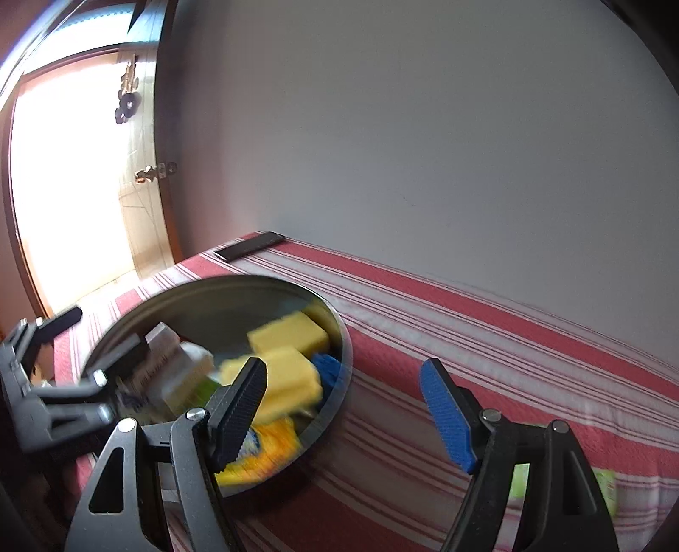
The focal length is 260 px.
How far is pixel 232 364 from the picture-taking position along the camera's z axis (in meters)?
0.186

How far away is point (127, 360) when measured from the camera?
10.8 cm

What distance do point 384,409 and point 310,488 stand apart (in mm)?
99

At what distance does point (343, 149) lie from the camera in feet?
1.421

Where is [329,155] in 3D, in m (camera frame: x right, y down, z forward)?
(-0.025, -0.264, 0.454)

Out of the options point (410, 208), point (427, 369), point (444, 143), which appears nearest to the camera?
point (427, 369)

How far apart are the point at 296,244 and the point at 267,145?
0.251 m

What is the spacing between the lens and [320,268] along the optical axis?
18.50 inches

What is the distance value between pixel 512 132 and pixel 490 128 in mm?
33

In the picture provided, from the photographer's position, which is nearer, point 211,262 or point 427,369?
point 427,369

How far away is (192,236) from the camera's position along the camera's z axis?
90.0 centimetres

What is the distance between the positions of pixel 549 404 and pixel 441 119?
0.411 metres

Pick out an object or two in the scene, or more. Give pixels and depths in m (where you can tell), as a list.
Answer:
- green packet (604, 488)
- worktop (488, 339): 0.297 m

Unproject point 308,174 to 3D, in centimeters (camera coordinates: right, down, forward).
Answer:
(-7.1, -24.5, 50.1)

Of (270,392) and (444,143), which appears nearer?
(270,392)

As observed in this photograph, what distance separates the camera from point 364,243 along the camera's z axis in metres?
0.503

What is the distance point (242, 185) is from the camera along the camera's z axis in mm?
626

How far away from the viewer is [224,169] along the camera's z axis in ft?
2.099
